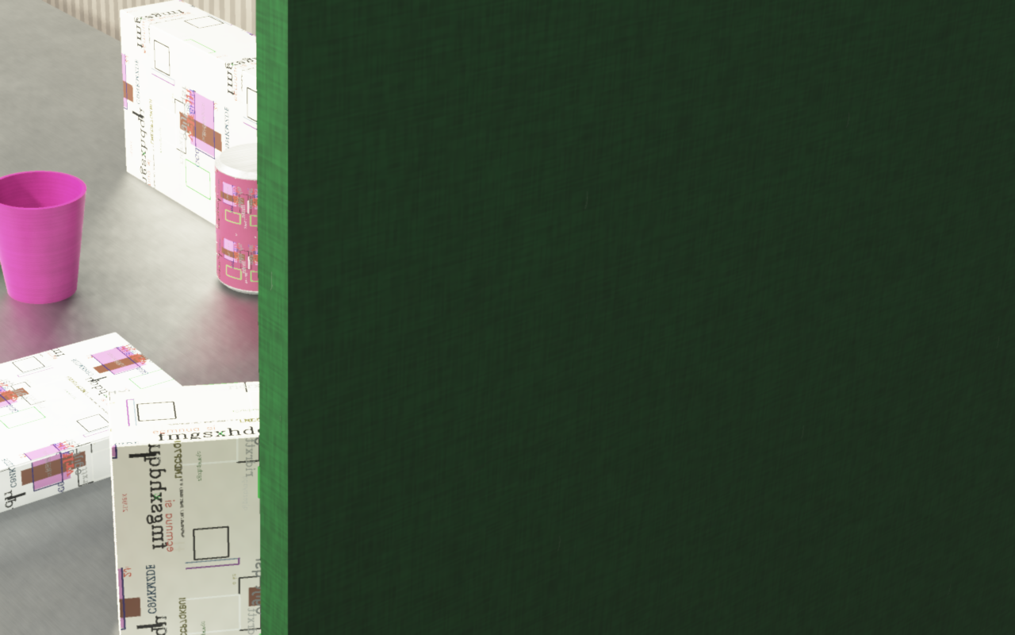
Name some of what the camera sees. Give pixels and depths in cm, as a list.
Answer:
- cup [41, 234]: 146.1 cm

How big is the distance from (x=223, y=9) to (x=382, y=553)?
1570 millimetres

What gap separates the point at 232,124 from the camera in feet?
5.200

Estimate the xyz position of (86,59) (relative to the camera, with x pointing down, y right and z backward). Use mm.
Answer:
(-287, -468, -2034)

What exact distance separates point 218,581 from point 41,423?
0.900 feet

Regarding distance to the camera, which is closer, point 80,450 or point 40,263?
point 80,450

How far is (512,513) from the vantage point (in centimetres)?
83.9

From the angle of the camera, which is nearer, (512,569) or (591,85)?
(591,85)

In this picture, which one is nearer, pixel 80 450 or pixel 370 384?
pixel 370 384

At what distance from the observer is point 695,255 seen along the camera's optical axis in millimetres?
858

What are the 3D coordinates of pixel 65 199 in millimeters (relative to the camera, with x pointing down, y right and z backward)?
(-98, -366, -1518)

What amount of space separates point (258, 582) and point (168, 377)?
0.312 m

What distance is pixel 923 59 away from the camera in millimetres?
923

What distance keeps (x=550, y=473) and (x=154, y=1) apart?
167.2 centimetres

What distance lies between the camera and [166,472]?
3.329 ft

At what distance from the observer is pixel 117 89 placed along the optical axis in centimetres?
195.4

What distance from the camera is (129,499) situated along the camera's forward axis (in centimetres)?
101.7

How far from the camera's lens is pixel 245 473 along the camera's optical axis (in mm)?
1026
